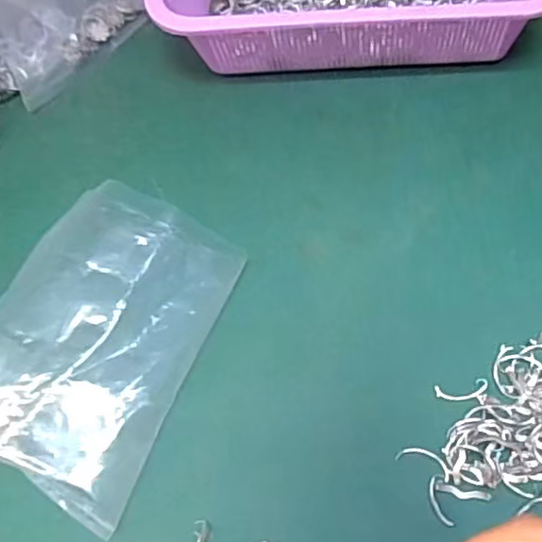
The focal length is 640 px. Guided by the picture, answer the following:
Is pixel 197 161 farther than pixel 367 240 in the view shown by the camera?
Yes

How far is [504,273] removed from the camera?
0.428 meters

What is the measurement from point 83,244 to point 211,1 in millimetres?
253

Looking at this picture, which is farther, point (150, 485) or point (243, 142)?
point (243, 142)

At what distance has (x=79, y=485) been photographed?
1.257 feet

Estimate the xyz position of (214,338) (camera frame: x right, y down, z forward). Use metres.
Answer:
(-0.036, 0.045, 0.429)

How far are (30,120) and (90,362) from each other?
24.4 cm

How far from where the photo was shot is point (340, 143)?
1.639ft

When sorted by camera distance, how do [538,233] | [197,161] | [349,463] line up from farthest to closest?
[197,161]
[538,233]
[349,463]

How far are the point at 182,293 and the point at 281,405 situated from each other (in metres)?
0.097

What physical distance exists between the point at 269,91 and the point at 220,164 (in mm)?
79

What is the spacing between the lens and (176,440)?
40.1 cm

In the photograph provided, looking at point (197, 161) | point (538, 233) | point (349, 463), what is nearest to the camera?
point (349, 463)

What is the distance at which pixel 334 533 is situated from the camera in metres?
0.371

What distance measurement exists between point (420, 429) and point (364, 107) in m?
0.262

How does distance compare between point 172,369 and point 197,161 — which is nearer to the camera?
point 172,369

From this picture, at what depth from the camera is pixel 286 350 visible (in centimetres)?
42.6

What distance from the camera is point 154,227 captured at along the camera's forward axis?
16.71 inches

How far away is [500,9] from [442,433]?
1.022ft

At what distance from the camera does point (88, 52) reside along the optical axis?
0.564 metres

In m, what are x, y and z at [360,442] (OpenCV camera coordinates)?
(0.056, 0.107, 0.392)

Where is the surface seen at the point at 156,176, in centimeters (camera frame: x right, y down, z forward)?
(-8.4, -7.0, 50.1)

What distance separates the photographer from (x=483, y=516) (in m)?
0.357
